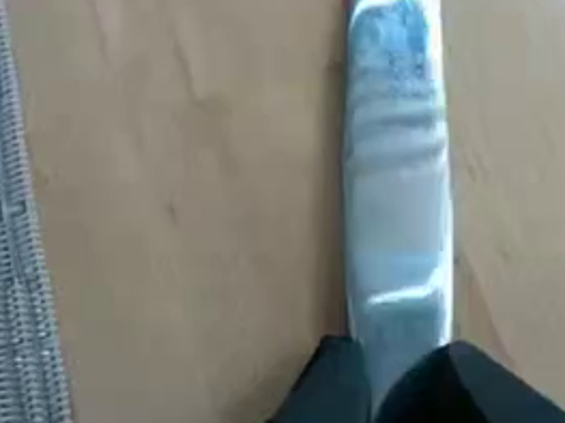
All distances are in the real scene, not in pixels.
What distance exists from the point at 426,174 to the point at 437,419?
0.113 ft

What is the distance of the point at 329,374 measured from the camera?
87 mm

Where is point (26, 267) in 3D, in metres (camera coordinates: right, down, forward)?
(-0.034, 0.008, 0.097)

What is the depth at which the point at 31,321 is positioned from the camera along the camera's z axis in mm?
94

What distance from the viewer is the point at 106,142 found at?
0.336 ft

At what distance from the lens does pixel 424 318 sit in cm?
9.3

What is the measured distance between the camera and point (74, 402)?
0.297 ft

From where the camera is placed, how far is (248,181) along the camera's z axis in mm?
100

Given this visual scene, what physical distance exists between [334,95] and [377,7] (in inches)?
0.61

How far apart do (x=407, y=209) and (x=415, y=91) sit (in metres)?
0.018

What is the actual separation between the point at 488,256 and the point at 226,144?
0.042 meters

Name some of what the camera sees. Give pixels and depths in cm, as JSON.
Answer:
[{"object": "knife", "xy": [394, 153], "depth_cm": 10.0}]

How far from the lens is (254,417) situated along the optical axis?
91mm

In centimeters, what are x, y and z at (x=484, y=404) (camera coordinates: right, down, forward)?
(2.3, 2.2, 7.7)

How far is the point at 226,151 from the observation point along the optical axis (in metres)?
0.102
